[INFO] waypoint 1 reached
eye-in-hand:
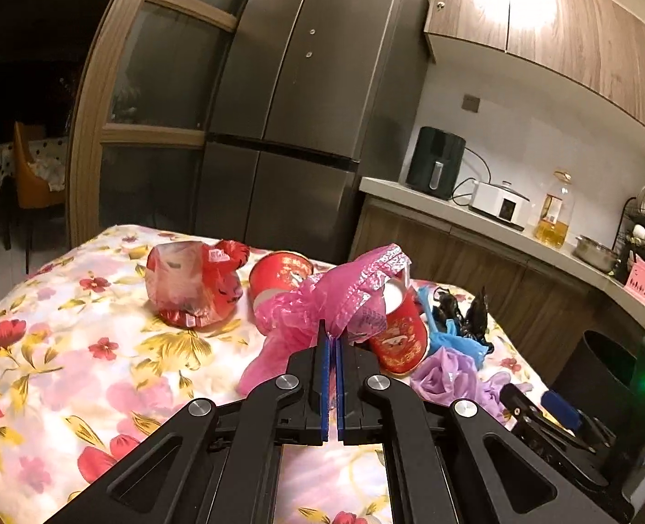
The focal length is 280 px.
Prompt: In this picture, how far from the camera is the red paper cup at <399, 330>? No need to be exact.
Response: 9 in

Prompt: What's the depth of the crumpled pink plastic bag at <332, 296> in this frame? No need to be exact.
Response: 5 in

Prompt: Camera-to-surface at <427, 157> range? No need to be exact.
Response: 42 in

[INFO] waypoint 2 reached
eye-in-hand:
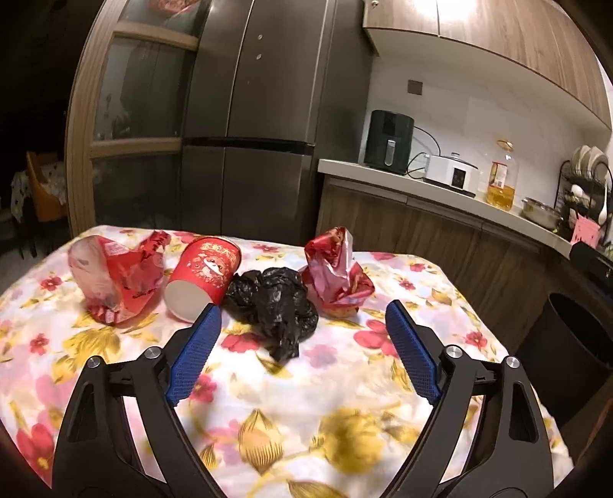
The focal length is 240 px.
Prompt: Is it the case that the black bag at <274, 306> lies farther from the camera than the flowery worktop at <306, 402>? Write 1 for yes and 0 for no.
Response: 1

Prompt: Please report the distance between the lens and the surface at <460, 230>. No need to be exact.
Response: 26 in

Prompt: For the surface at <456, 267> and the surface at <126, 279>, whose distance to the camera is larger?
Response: the surface at <456, 267>

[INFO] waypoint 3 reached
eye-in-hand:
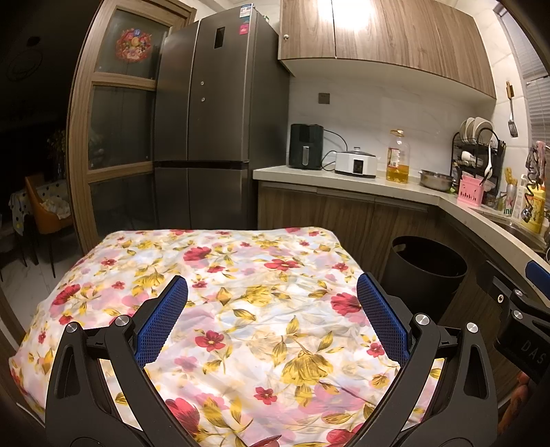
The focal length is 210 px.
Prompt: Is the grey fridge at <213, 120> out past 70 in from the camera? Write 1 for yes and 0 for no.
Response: 0

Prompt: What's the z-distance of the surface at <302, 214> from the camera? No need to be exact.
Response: 42 in

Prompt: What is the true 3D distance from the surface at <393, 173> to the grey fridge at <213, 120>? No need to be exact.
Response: 43 in

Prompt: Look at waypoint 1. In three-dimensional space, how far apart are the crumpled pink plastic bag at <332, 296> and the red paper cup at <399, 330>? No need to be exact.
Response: 5 in

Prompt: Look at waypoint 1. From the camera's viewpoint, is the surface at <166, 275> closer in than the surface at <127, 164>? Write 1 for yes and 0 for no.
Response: 1

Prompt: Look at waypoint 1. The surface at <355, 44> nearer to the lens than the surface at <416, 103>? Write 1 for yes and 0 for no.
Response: 1

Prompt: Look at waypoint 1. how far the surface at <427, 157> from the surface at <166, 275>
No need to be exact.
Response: 44 in

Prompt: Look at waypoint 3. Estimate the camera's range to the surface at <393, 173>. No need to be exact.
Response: 44 in

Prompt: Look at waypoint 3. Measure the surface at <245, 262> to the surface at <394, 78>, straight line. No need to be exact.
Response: 58 in

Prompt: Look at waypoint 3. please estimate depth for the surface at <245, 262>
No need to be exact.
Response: 19 in

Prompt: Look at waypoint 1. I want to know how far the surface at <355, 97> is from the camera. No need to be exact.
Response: 29 in

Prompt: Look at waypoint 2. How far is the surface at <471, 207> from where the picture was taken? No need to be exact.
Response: 24 in

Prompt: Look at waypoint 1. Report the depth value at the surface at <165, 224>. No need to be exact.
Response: 46 in

